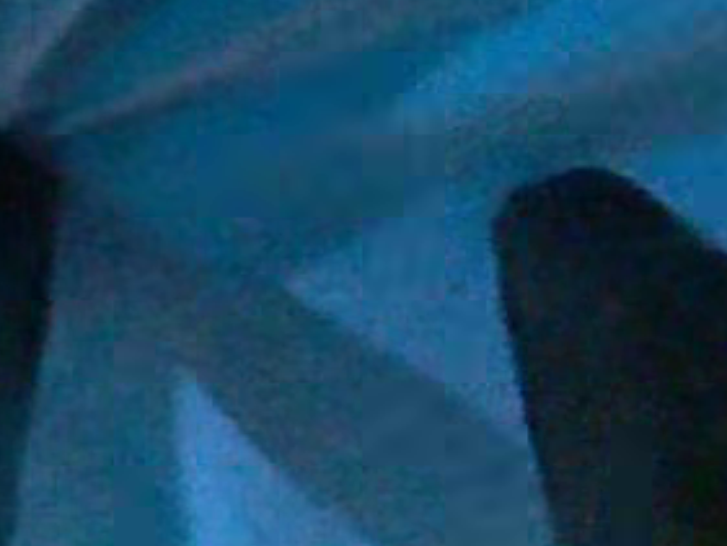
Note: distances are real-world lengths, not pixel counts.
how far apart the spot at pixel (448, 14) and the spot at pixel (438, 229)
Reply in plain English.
About 2.5 cm apart.
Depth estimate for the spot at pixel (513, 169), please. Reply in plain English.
I'd say 9.6 cm.
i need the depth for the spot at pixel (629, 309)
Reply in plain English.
7.9 cm.
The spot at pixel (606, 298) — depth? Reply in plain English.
Maybe 8.1 cm.
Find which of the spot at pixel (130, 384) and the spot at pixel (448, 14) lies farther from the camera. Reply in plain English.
The spot at pixel (130, 384) is the farther one.
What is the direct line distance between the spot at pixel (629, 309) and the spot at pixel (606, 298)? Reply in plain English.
Best guess: 0.2 cm.
